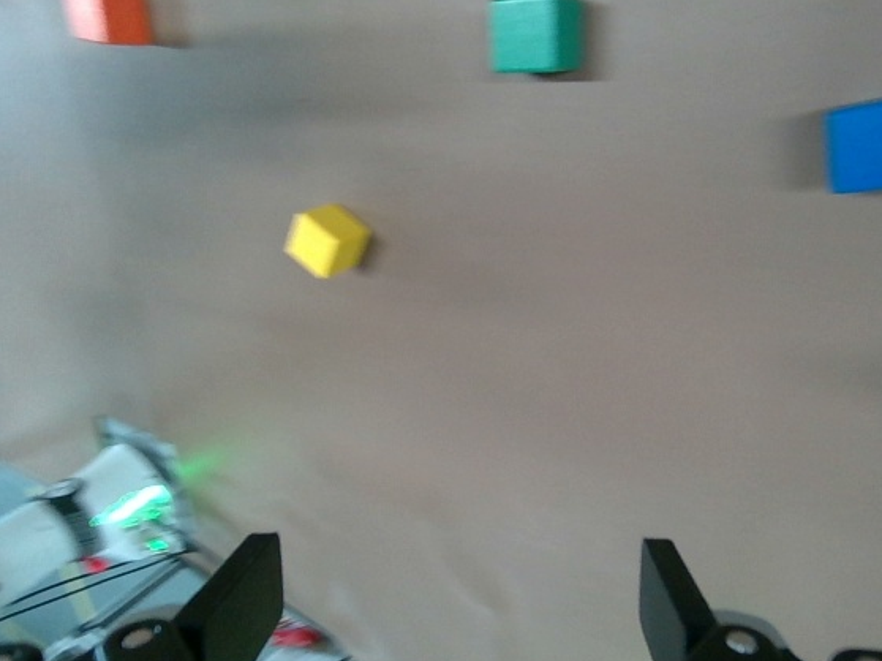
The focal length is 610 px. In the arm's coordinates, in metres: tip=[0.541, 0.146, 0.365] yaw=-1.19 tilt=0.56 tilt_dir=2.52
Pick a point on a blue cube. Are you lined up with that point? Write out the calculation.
Blue cube: pixel (878, 139)
Going straight down, the gripper lands at: (714, 234)
Gap right in the picture ≈ 0.092 m
Gap up in the picture ≈ 0.079 m
Picture right, in the arm's axes = (cos(yaw), sin(yaw)) = (cos(-1.19), sin(-1.19)) = (0.372, -0.928)
Picture up, in the arm's axes = (-sin(yaw), cos(yaw)) = (0.928, 0.372)
Move = gap right · picture right + gap up · picture up = 0.092 · (0.372, -0.928) + 0.079 · (0.928, 0.372) = (0.108, -0.056) m
New position = tip + move = (0.541, 0.146) + (0.108, -0.056) = (0.649, 0.090) m
Distance to move = √(0.108² + (-0.056)²) = 0.122 m
Lined up (within 0.02 m)? 0.122 ≥ 0.02, so no
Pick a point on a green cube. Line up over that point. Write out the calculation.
Green cube: pixel (538, 33)
Going straight down, the gripper lands at: (714, 234)
Gap right in the picture ≈ -0.124 m
Gap up in the picture ≈ 0.140 m
Picture right, in the arm's axes = (cos(yaw), sin(yaw)) = (cos(-1.19), sin(-1.19)) = (0.372, -0.928)
Picture up, in the arm's axes = (-sin(yaw), cos(yaw)) = (0.928, 0.372)
Move = gap right · picture right + gap up · picture up = -0.124 · (0.372, -0.928) + 0.140 · (0.928, 0.372) = (0.084, 0.167) m
New position = tip + move = (0.541, 0.146) + (0.084, 0.167) = (0.625, 0.313) m
Distance to move = √(0.084² + 0.167²) = 0.187 m
Lined up already (within 0.02 m)? 0.187 ≥ 0.02, so no
